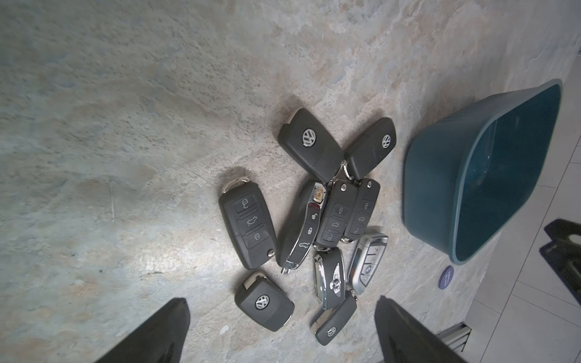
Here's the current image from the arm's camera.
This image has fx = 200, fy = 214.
### Turning the picture 90 degrees anticlockwise into portrait, which half would hold the dark teal storage box at (493, 179), the top or bottom?
[A] bottom [B] top
[B]

### For the slowest grab of the dark teal storage box at (493, 179), should the gripper parked at the right or left edge of the picture be used?
[A] left [B] right
[A]

